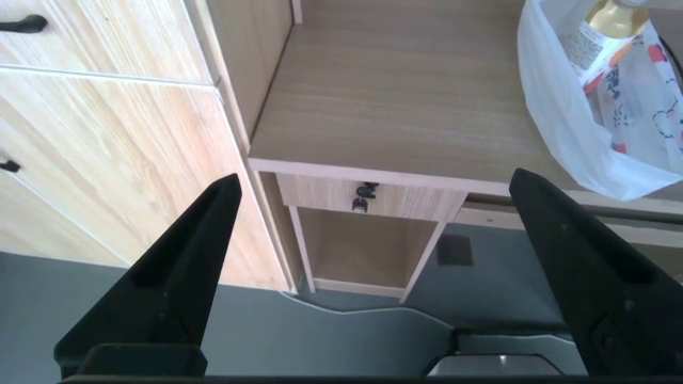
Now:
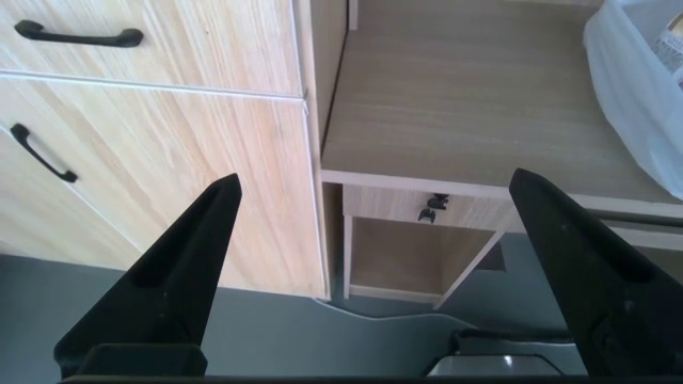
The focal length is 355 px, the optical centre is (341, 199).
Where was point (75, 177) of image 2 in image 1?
[17, 167]
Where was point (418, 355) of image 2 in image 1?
[381, 348]
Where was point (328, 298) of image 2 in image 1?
[293, 291]
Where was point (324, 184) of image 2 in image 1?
[261, 173]
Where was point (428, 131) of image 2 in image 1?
[358, 121]
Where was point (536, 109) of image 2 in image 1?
[468, 100]
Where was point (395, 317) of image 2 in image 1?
[360, 310]
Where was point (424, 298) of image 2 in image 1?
[388, 291]
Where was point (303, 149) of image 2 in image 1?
[228, 137]
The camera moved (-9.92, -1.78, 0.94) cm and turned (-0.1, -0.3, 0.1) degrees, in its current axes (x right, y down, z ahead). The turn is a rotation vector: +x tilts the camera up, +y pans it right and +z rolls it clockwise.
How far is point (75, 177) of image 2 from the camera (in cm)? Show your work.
Match in image 1: (17, 167)
Lens distortion: small
Corrected for the turn = (17, 167) rotated by (0.1, 0.3, -0.1) degrees = (20, 167)
Disparity in x = 20 - 75 = -55 px
Pixels from centre = 20 - 341 = -321 px
Depth = (focal length * move right - pixels from centre * move ahead) / disparity = (355 * (-9.92) - (-321) * 0.94) / (-55) = (-3521.6 - (-301.74)) / (-55) = -3219.86 / (-55) = 58.5 cm
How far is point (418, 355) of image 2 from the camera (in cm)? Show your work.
Match in image 1: (381, 348)
Lens distortion: small
Corrected for the turn = (381, 348) rotated by (0.1, 0.3, -0.1) degrees = (383, 347)
Disparity in x = 383 - 418 = -35 px
Pixels from centre = 383 - 341 = 42 px
Depth = (focal length * move right - pixels from centre * move ahead) / disparity = (355 * (-9.92) - 42 * 0.94) / (-35) = (-3521.6 - 39.48) / (-35) = -3561.08 / (-35) = 101.7 cm
